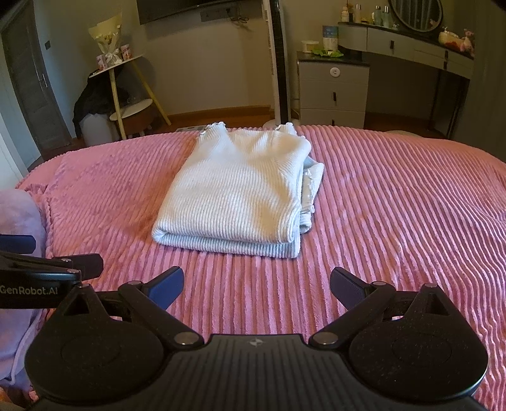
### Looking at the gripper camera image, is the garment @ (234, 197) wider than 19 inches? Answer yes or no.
no

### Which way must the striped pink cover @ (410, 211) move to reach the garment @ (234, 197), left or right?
left

